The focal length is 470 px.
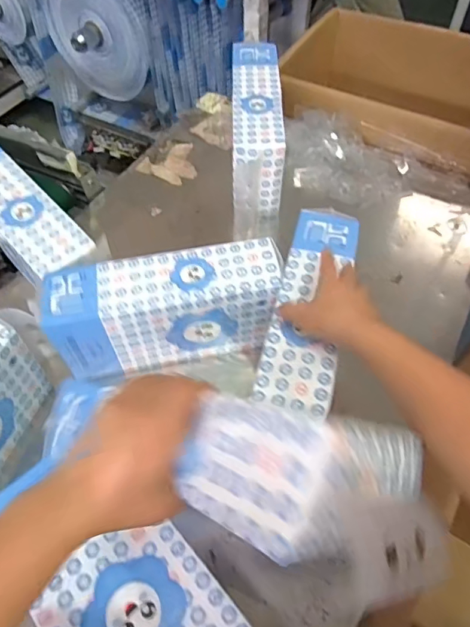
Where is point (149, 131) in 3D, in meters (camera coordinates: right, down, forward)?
(-0.360, -0.769, 1.970)

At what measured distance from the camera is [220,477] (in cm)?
31.6

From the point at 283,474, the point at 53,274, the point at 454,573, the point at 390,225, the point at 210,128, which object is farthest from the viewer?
the point at 210,128

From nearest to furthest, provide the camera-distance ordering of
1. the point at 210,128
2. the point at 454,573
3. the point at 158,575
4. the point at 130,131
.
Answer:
the point at 158,575 < the point at 454,573 < the point at 210,128 < the point at 130,131

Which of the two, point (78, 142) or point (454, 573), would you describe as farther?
point (78, 142)

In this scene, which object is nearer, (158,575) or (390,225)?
(158,575)

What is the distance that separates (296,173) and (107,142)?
1.333 metres

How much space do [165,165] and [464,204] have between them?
604 mm

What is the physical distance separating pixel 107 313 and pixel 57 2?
171.5 cm

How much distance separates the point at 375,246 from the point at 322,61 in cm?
59.0

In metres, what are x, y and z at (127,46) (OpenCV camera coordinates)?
(-0.388, -0.963, 1.685)

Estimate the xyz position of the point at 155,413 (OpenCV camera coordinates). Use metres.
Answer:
(-0.057, 0.071, 0.333)

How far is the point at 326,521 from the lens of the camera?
0.281m

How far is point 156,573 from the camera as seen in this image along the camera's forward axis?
48.4cm

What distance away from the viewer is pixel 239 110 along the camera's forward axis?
829 millimetres

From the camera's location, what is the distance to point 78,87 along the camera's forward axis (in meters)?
2.017

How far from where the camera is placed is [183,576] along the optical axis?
482 mm

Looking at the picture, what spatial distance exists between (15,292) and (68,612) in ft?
1.812

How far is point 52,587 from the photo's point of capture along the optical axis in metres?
0.478

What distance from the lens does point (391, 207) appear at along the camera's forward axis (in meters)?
0.914

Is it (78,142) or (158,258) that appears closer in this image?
(158,258)

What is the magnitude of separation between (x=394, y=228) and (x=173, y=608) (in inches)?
29.36

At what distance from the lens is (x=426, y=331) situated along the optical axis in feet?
2.452
